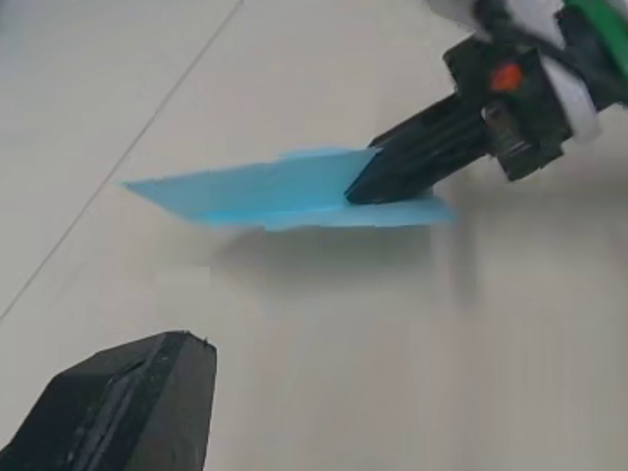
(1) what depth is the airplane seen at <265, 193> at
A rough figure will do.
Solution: 12 in
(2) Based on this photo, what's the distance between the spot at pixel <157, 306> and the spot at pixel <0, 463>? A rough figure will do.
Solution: 11 in
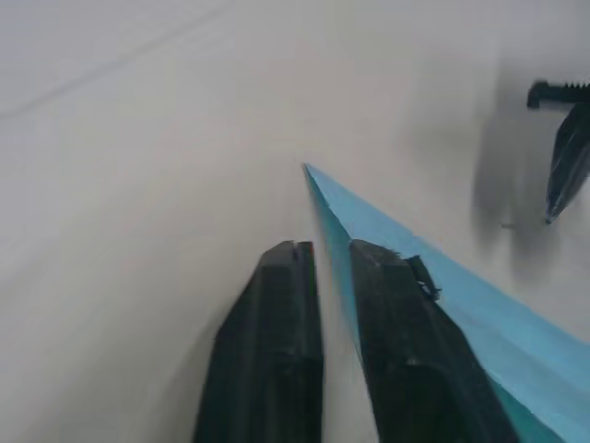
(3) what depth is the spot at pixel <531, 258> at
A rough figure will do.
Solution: 7 in
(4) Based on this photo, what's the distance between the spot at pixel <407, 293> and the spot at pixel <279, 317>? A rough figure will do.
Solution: 1 in
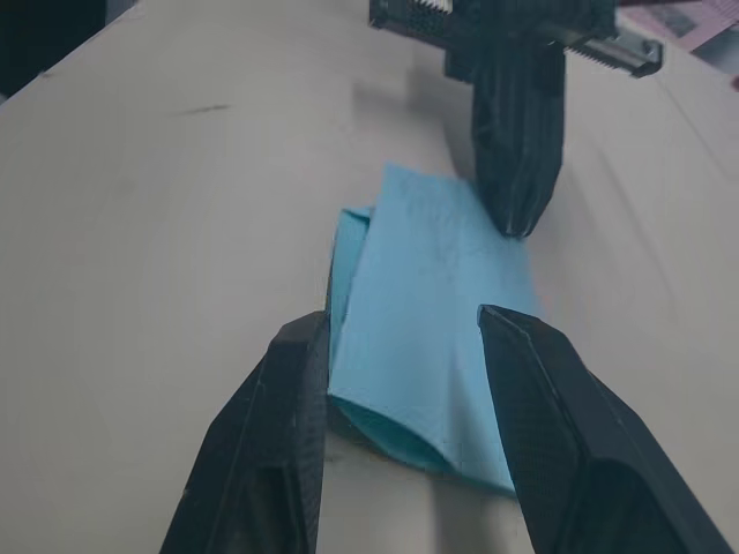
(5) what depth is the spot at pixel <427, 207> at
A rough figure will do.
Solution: 6 in
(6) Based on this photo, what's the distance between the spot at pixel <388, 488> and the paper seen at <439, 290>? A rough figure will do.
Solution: 2 in
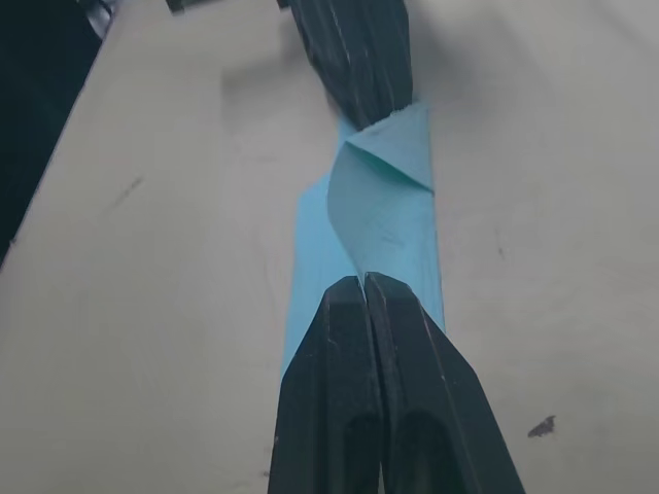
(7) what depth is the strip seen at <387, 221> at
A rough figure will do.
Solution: 5 in
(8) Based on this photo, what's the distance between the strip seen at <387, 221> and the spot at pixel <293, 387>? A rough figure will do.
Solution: 3 in
